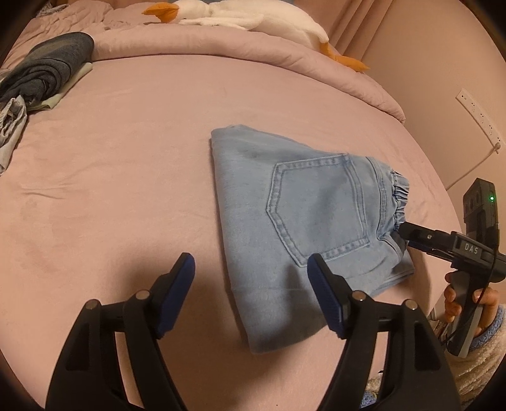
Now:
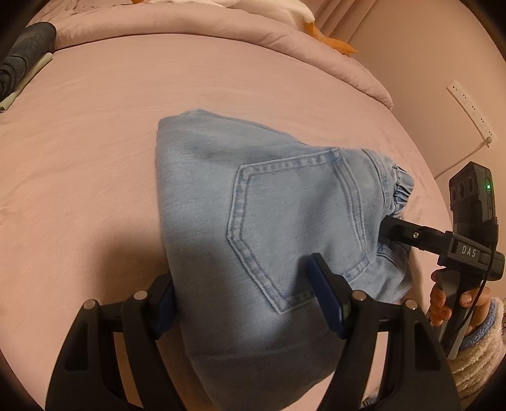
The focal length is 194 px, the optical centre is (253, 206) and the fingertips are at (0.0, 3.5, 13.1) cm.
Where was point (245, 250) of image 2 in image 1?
[278, 220]
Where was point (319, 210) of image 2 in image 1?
[332, 196]
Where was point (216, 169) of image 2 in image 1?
[260, 165]
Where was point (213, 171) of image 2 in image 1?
[258, 166]
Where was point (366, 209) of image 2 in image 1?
[366, 199]
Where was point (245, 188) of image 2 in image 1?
[280, 179]
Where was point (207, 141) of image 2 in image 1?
[252, 146]
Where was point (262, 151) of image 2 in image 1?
[292, 153]
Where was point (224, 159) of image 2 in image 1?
[265, 158]
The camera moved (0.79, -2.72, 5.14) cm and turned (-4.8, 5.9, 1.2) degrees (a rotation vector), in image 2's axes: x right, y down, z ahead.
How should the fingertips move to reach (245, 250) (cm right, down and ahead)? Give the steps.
In image 1: (278, 220)
Lens distortion: small
Without the rotation = (278, 220) rotated by (4.8, -5.9, -1.2) degrees = (258, 203)
Shift in y = 203 − 250 = -47 px
Pixels from centre = 203 − 206 = -3 px
Depth = (focal length × move down − pixels from centre × move ahead) ÷ shift = (194 × (-2.72) − (-3) × 5.14) ÷ (-47) = (-527.68 − (-15.42)) ÷ (-47) = -512.26 ÷ (-47) = 10.9 cm
Right of the camera = (x − centre x) × depth ÷ focal length = (245 − 253) × 10.9 ÷ 194 = -0.4 cm
Down from the camera = (y − centre y) × depth ÷ focal length = (250 − 206) × 10.9 ÷ 194 = 2.5 cm
From the fingertips = (right, down, depth) − fingertips = (-0.4, 2.5, 10.9) − (0.0, 3.5, 13.1) = (-0.4, -1.0, -2.2) cm
Between the fingers? maybe
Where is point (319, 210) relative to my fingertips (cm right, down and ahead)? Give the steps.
In image 1: (332, 196)
Lens distortion: small
Without the rotation = (332, 196) rotated by (4.8, -5.9, -1.2) degrees = (310, 179)
Shift in y = 179 − 210 = -31 px
Pixels from centre = 179 − 206 = -27 px
Depth = (focal length × move down − pixels from centre × move ahead) ÷ shift = (194 × (-2.72) − (-27) × 5.14) ÷ (-31) = (-527.68 − (-138.78)) ÷ (-31) = -388.9 ÷ (-31) = 12.5 cm
Right of the camera ≈ 4.4 cm
Down from the camera ≈ 0.3 cm
From the fingertips = (right, down, depth) − fingertips = (4.4, 0.3, 12.5) − (0.0, 3.5, 13.1) = (4.4, -3.2, -0.6) cm
Between the fingers? no
